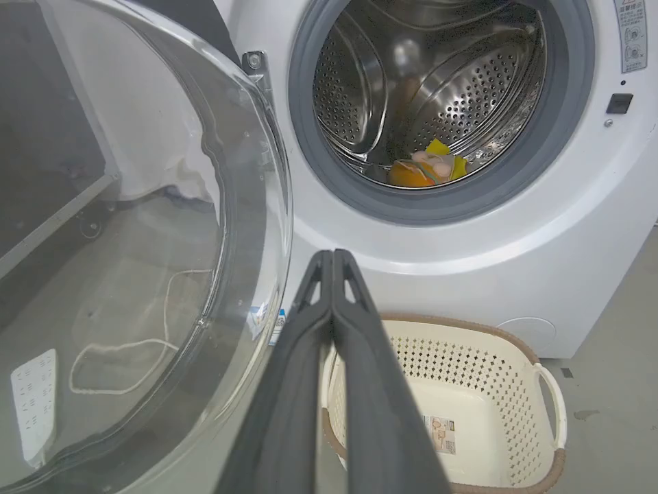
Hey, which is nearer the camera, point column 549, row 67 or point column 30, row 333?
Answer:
Point column 549, row 67 is nearer.
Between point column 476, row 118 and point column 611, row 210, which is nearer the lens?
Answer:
Point column 611, row 210 sits closer.
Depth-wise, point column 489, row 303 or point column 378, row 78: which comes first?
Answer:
Going with point column 489, row 303.
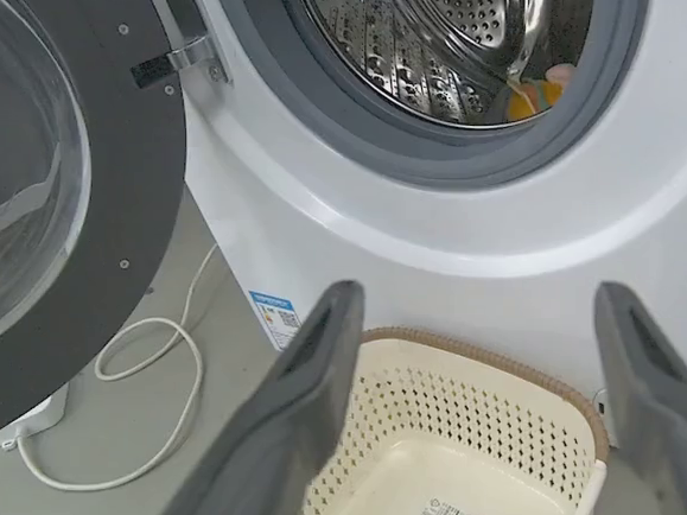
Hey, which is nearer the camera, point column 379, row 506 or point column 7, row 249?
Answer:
Point column 7, row 249 is nearer.
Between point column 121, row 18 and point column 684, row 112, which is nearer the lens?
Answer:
Point column 684, row 112 sits closer.
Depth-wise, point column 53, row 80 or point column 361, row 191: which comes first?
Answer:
Going with point column 53, row 80.
